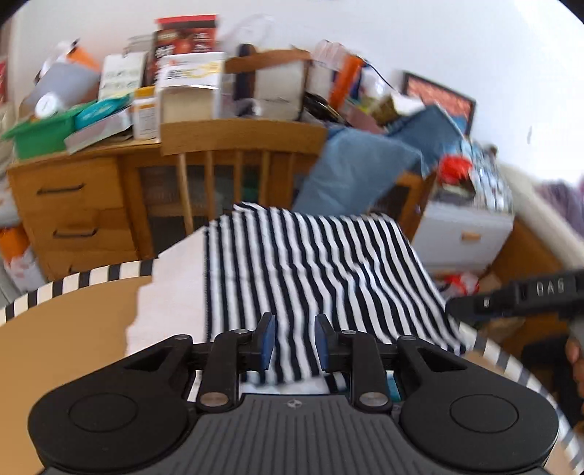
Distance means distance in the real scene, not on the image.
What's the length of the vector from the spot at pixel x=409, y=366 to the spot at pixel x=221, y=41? 76.2 cm
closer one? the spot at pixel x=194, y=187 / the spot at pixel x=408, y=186 the spot at pixel x=194, y=187
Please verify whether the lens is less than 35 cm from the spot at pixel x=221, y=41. no
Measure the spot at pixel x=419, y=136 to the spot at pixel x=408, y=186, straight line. 18.0 cm
